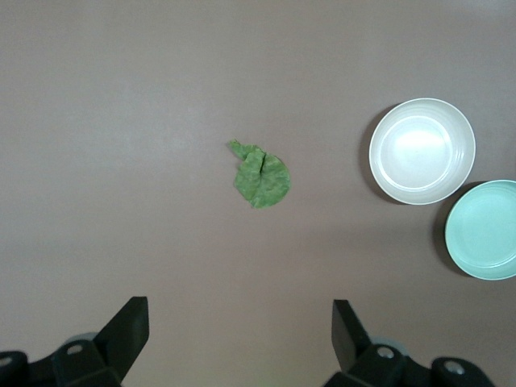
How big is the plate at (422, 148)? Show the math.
Actual size ≈ 19.7 cm
Edge pixels: (422, 98), (422, 204)
Size in pixels = 204 - 98 = 106 px
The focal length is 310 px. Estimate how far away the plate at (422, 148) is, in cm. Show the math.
Distance = focal length · actual size / size in pixels = 310 · 19.7 / 106 = 57.6 cm
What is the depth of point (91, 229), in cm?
63.1
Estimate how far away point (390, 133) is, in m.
0.593
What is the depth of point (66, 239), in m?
0.634
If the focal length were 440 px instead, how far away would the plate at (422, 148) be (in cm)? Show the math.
Distance = focal length · actual size / size in pixels = 440 · 19.7 / 106 = 81.8 cm
